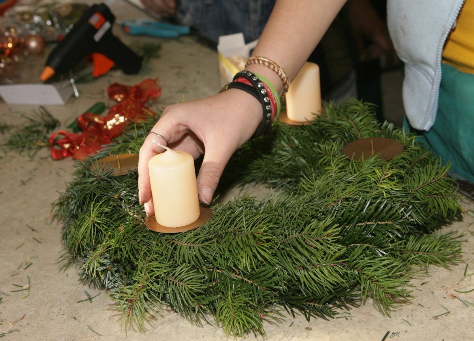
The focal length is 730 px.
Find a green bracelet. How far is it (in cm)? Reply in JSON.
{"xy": [273, 92], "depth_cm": 77.2}
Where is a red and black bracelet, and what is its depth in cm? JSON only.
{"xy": [258, 94], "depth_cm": 75.5}
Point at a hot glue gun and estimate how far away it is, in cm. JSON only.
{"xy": [94, 45], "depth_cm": 131.5}
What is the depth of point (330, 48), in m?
1.33
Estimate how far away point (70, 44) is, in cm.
126.6
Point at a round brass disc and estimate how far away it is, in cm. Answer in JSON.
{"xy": [175, 230], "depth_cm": 69.7}
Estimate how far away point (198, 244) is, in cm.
68.9
